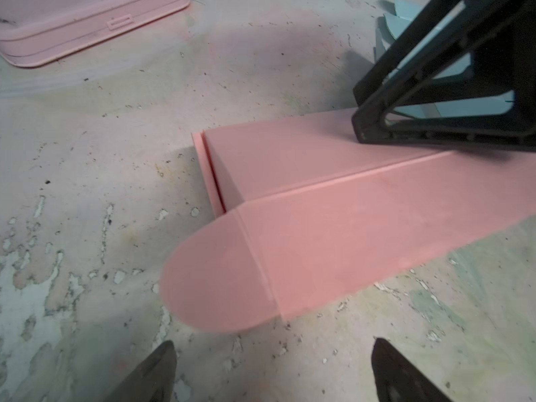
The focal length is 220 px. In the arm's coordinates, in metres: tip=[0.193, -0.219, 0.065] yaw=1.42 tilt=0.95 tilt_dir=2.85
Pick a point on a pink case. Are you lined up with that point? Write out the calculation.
Pink case: pixel (36, 31)
Where the gripper would land if lowered vertically: (252, 347)
Error right in the picture ≈ -0.195 m
Error up in the picture ≈ 0.227 m
Picture right, in the arm's axes = (cos(yaw), sin(yaw)) = (cos(1.42), sin(1.42)) = (0.150, 0.989)
Picture up, in the arm's axes = (-sin(yaw), cos(yaw)) = (-0.989, 0.150)
Move = error right · picture right + error up · picture up = -0.195 · (0.150, 0.989) + 0.227 · (-0.989, 0.150) = (-0.254, -0.159) m
New position = tip + move = (0.193, -0.219) + (-0.254, -0.159) = (-0.061, -0.378) m
Length of the move = √((-0.254)² + (-0.159)²) = 0.300 m
Lined up (within 0.02 m)? 0.300 ≥ 0.02, so no
